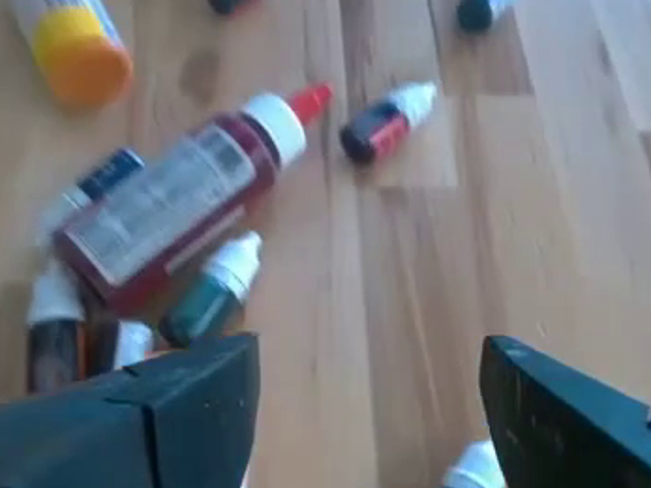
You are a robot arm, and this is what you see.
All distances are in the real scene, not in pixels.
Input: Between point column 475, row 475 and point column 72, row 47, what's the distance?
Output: Straight line: 21.2 centimetres.
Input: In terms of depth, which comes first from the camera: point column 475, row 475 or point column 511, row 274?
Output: The nearer one is point column 475, row 475.
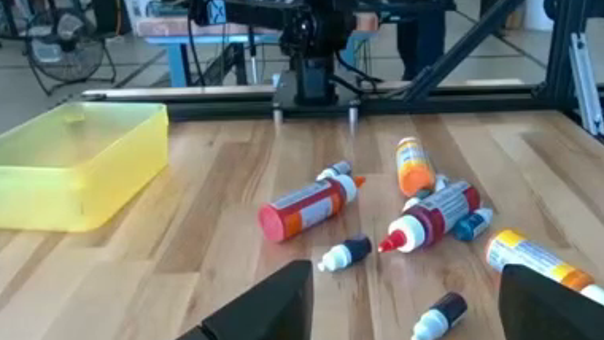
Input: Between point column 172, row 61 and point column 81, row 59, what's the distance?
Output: Straight line: 323.9 centimetres.
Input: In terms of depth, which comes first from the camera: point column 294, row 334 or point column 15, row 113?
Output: The nearer one is point column 294, row 334.
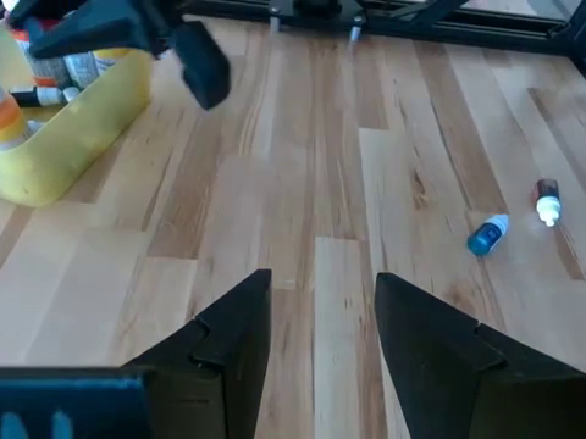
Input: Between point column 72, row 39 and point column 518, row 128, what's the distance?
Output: Straight line: 43.9 centimetres.
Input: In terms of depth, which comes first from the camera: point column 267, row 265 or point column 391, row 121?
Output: The nearer one is point column 267, row 265.
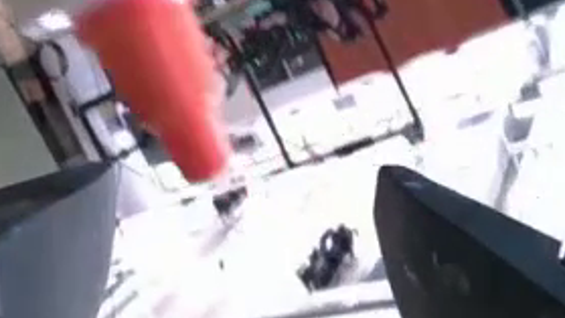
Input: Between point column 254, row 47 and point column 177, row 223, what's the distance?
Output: Straight line: 184.9 centimetres.
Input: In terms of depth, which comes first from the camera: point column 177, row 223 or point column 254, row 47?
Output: The nearer one is point column 254, row 47.
